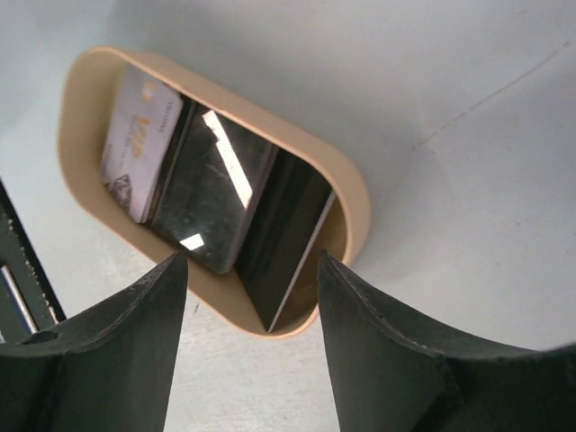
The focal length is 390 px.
Input: the depth at pixel (80, 137)?
A: 238 mm
B: 129 mm
Output: A
Input: the depth at pixel (57, 144)?
A: 353 mm
B: 94 mm
C: 228 mm
D: 147 mm
Output: C
Input: the depth at pixel (309, 74)?
A: 327 mm
B: 199 mm
C: 539 mm
D: 888 mm
Output: B
Input: the depth at pixel (575, 71)?
A: 76 mm
B: 322 mm
C: 156 mm
Output: C
Input: the depth at pixel (63, 46)?
A: 267 mm
B: 170 mm
C: 421 mm
Output: A
Input: the depth at pixel (394, 176)?
A: 387 mm
B: 97 mm
C: 194 mm
Output: C
Input: Checking: how far is pixel (241, 166) from my camera right now?
A: 70 mm
B: 138 mm
C: 98 mm
D: 193 mm
Output: D
Input: Pixel (575, 71) and pixel (63, 46): distance?
A: 302 mm
B: 93 mm
C: 168 mm
D: 52 mm
Output: A
